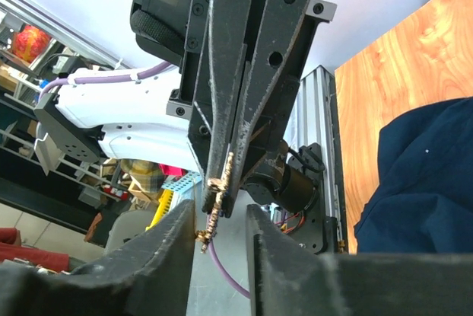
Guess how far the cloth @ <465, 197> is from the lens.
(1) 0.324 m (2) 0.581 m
(1)
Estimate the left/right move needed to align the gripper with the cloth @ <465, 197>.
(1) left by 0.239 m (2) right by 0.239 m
(2)
